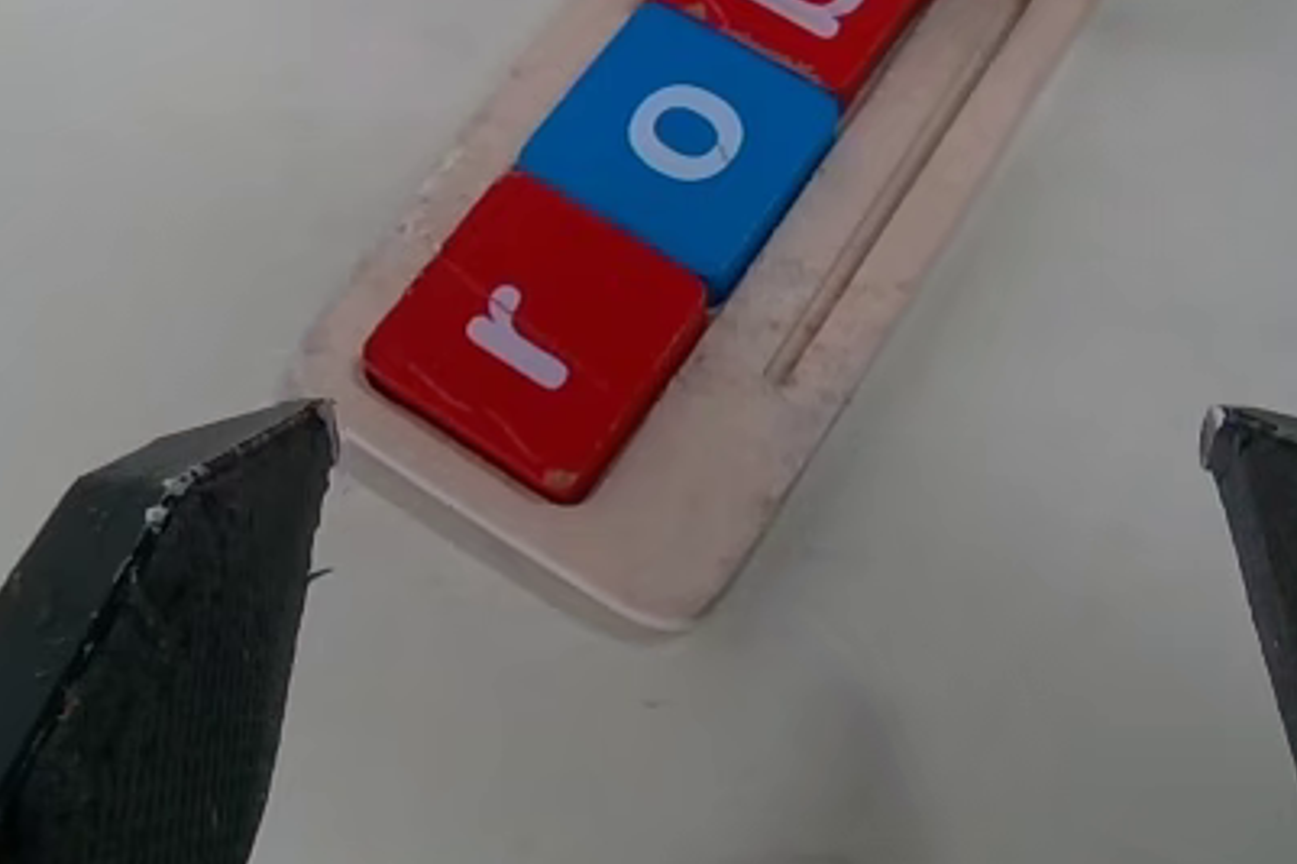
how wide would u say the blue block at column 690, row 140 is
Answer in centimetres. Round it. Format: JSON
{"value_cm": 3}
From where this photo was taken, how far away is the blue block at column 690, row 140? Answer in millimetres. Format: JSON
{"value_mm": 161}
